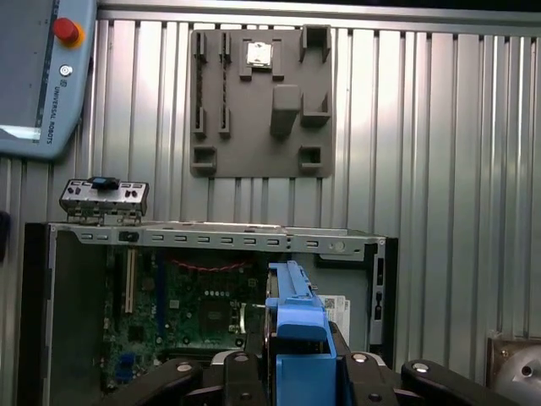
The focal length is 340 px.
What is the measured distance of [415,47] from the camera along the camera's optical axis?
49.4 cm

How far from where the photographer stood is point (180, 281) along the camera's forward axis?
0.475 metres

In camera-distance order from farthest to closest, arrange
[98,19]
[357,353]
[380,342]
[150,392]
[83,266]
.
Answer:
[98,19] → [83,266] → [380,342] → [357,353] → [150,392]

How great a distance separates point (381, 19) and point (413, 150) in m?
0.202

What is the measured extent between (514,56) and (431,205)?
0.258m

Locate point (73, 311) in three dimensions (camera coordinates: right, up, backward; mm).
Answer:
(-221, -117, -373)

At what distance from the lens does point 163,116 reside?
0.488 m

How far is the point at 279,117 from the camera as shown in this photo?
38.4 cm

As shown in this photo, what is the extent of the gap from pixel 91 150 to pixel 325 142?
343mm

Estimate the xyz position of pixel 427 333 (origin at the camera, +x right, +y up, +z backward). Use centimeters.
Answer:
(23.2, -18.7, -49.1)

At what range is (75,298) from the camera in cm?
37.6

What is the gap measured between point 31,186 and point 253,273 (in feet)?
1.149

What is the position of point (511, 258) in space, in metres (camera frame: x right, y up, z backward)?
(0.359, -0.076, -0.492)

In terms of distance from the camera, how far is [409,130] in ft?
1.617

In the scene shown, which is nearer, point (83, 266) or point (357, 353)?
point (357, 353)

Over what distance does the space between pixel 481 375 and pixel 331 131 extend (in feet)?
1.393

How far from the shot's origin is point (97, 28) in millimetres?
486

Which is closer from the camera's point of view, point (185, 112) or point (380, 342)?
point (380, 342)

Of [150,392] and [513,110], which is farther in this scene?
[513,110]

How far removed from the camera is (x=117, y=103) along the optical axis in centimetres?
48.7

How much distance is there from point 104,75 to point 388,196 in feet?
1.489

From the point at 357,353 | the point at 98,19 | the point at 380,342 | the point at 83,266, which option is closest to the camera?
the point at 357,353

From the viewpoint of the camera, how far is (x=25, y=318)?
1.036 ft
